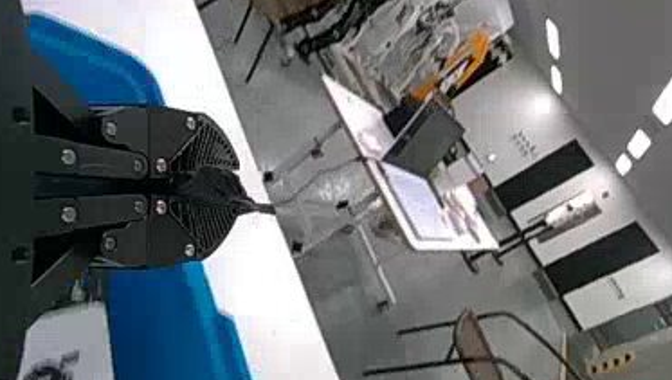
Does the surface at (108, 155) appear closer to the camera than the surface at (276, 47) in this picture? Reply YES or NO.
YES
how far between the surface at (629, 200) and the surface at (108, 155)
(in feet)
31.1
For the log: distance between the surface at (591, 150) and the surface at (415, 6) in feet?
17.8
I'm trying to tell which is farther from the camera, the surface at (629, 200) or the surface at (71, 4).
surface at (629, 200)
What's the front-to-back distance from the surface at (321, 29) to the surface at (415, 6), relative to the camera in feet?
2.5
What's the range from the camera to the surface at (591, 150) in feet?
25.0
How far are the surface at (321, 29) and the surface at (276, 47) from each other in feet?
3.0
